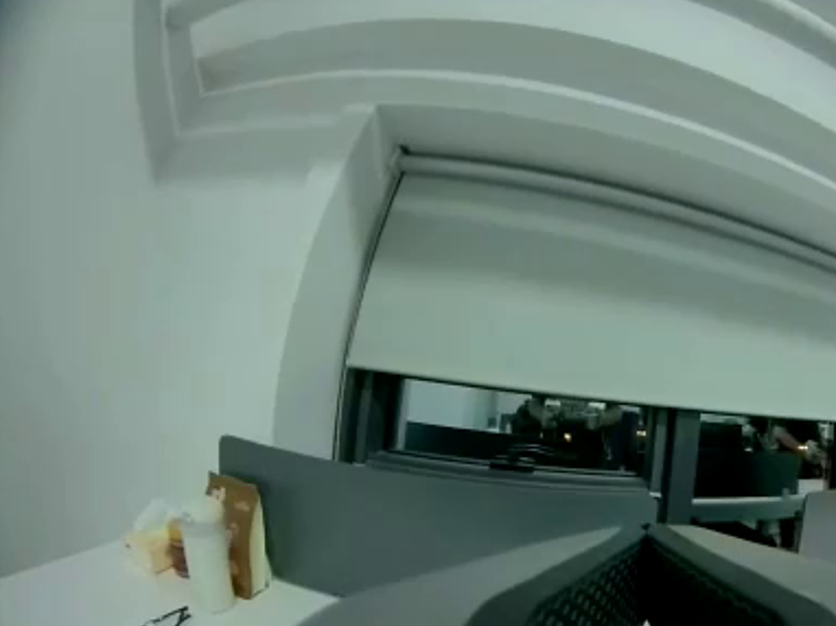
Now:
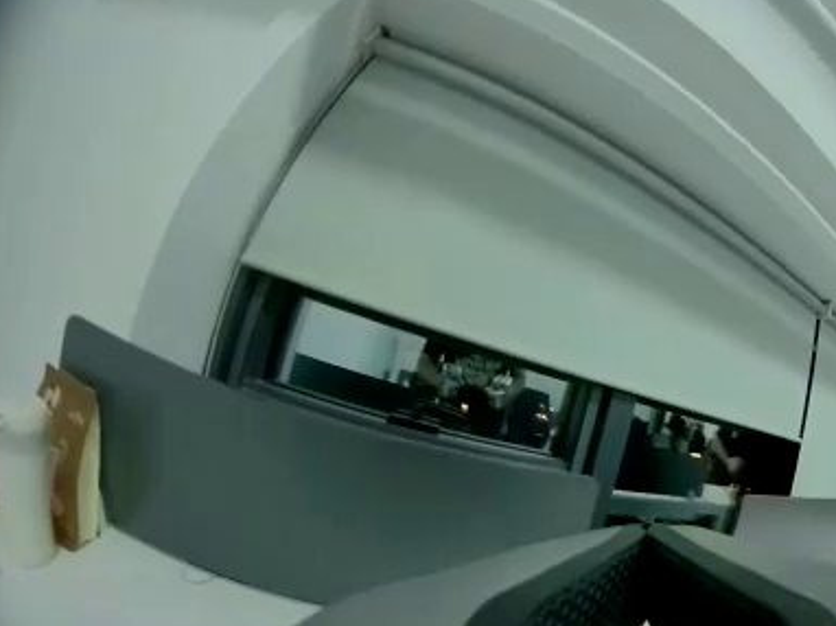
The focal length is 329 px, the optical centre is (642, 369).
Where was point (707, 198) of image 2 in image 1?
[730, 208]
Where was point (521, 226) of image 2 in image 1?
[566, 285]
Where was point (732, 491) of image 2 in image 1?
[824, 484]
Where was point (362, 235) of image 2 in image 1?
[439, 325]
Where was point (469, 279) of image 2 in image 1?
[533, 341]
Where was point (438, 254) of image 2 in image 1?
[504, 327]
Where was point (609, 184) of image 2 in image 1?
[634, 225]
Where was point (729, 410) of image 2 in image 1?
[799, 406]
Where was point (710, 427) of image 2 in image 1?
[778, 428]
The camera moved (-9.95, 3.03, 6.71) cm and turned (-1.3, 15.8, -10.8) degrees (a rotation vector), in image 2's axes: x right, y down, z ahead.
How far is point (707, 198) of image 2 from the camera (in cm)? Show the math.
Match in image 1: (730, 208)
Lens distortion: too large to triangulate
Estimated depth ≈ 91.0 cm
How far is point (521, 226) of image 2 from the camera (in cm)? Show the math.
Match in image 1: (566, 285)
Lens distortion: too large to triangulate
Estimated depth ≈ 68.2 cm
